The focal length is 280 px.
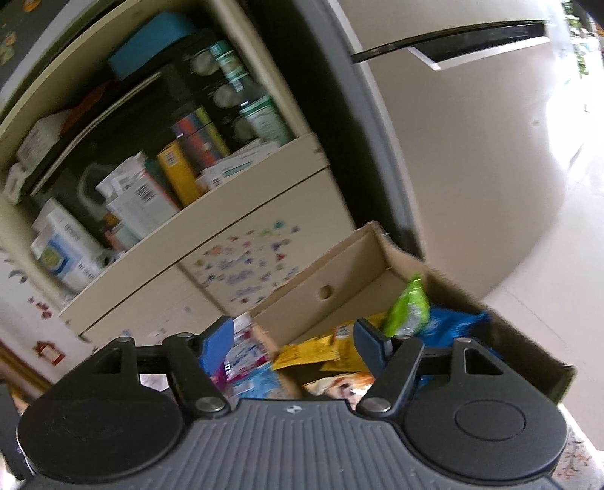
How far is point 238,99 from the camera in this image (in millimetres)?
378

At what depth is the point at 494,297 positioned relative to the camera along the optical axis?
0.526 meters

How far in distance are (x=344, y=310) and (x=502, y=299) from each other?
444 mm

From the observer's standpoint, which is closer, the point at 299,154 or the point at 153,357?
the point at 153,357

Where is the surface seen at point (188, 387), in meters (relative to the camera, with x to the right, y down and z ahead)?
(-0.027, 0.033, 0.062)

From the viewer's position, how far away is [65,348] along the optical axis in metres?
0.923

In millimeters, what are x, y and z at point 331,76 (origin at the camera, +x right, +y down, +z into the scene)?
(55, -271, 354)

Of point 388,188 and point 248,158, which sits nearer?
point 248,158

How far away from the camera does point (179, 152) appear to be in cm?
35.4

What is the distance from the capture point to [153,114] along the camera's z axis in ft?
1.171

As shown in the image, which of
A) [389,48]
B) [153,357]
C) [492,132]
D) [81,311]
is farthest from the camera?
[81,311]

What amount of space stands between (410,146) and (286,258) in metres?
0.255

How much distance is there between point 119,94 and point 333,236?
1.403 ft

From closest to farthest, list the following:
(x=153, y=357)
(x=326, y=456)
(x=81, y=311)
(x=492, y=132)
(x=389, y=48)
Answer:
(x=326, y=456)
(x=153, y=357)
(x=389, y=48)
(x=492, y=132)
(x=81, y=311)

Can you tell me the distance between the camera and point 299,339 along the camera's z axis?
35.7 centimetres

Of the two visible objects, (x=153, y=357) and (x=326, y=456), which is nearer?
(x=326, y=456)

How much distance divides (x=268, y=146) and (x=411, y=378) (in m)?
0.366

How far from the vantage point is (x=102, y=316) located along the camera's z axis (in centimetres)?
40.2

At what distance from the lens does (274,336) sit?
0.344 metres

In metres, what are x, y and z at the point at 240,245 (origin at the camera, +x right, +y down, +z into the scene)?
(-0.081, -0.017, 0.417)

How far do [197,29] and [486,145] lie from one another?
18.88 inches

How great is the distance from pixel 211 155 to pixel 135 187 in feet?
0.450

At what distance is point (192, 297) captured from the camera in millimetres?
435
